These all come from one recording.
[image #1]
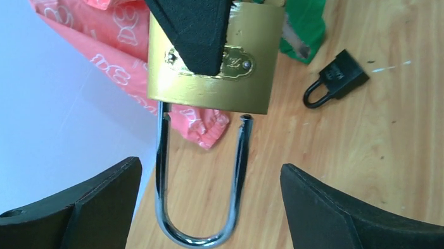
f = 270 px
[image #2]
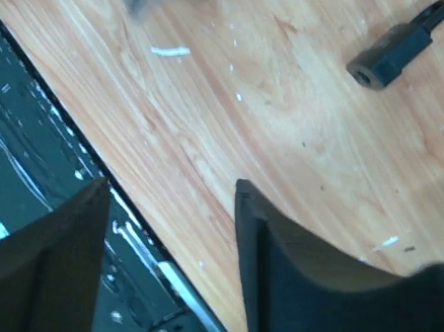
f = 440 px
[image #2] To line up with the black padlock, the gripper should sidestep right.
